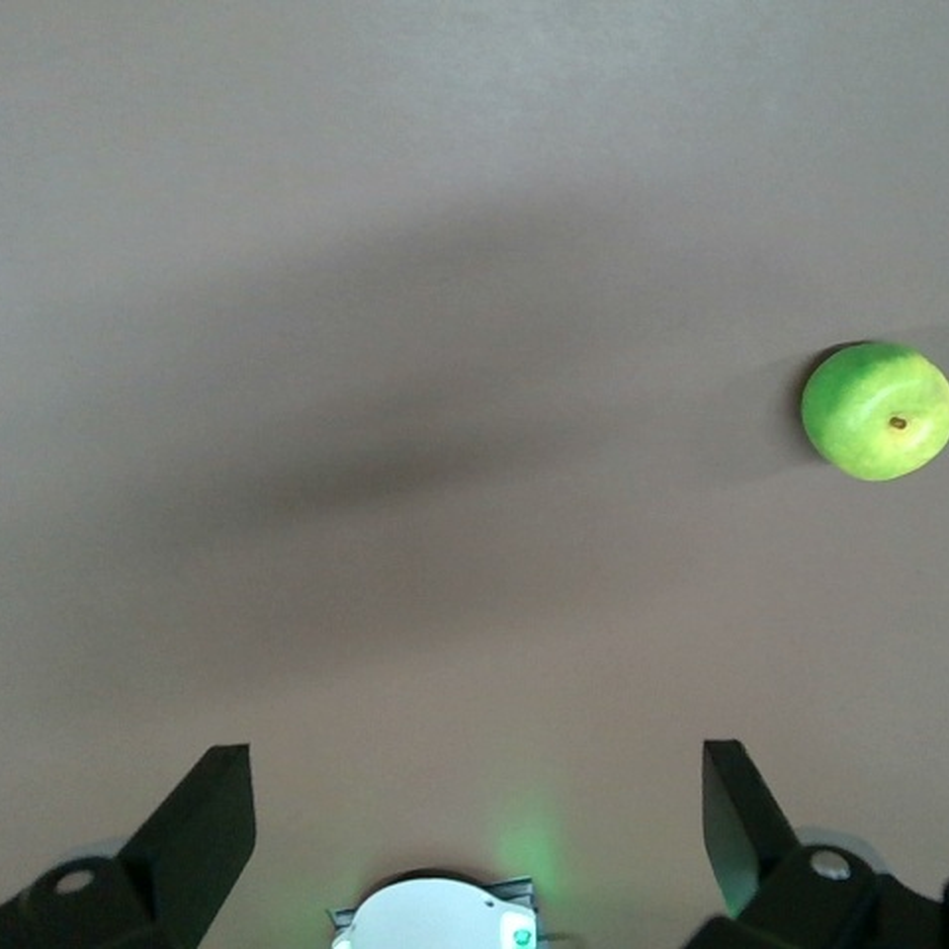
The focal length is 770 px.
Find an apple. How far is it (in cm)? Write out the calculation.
Pixel: (878, 414)
Endpoints: (826, 358), (928, 460)
Size in pixels = √((928 − 826)² + (460 − 358)²) = 144 px
Real size ≈ 8.3 cm
Distance = focal length × real size ÷ size in pixels = 770 × 8.3 ÷ 144 = 44.4 cm
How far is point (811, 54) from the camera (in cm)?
40.9
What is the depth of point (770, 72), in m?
0.412
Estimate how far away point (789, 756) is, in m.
0.623
